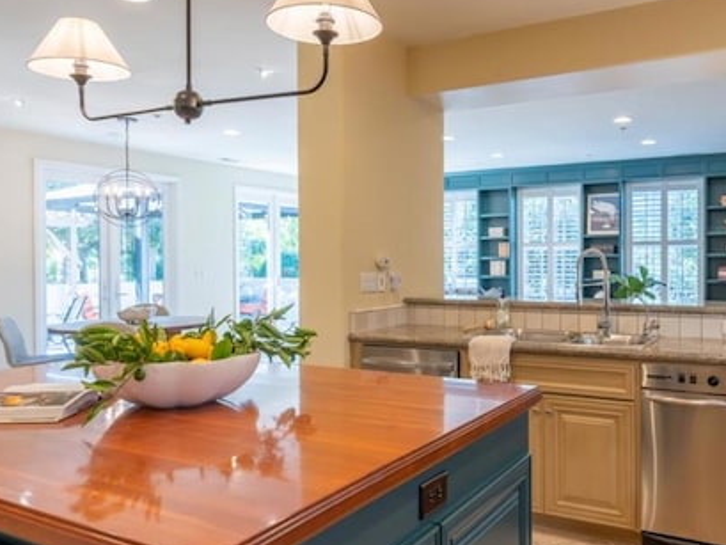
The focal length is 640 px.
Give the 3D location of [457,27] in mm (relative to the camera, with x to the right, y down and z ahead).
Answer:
(544, -1408, 3642)

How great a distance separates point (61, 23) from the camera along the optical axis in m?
2.12

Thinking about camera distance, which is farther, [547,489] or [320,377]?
[547,489]

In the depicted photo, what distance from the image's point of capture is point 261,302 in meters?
9.65

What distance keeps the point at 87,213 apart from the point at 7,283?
115cm

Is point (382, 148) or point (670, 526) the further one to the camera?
point (382, 148)

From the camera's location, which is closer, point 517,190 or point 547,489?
point 547,489

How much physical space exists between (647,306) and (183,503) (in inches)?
114

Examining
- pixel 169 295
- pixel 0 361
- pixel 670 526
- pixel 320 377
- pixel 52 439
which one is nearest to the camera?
pixel 52 439

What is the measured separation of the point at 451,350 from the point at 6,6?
2.91 meters

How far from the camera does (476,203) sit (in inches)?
383

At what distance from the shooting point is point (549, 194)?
9.00 m

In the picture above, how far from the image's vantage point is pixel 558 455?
3002 millimetres

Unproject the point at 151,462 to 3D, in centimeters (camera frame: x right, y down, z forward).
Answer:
(-38, 34, 123)

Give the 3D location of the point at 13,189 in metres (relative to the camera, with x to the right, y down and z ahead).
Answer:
(-3.40, -0.83, 6.82)

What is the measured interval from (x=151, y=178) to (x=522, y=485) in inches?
282

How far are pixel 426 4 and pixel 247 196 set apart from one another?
632 cm

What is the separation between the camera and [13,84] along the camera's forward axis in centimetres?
509

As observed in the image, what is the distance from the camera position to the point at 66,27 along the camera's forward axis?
2122mm

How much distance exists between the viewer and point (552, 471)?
3019 mm

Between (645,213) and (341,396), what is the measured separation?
7.59 metres

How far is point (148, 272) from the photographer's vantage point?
320 inches

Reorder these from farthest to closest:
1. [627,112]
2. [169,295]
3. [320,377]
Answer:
[169,295]
[627,112]
[320,377]
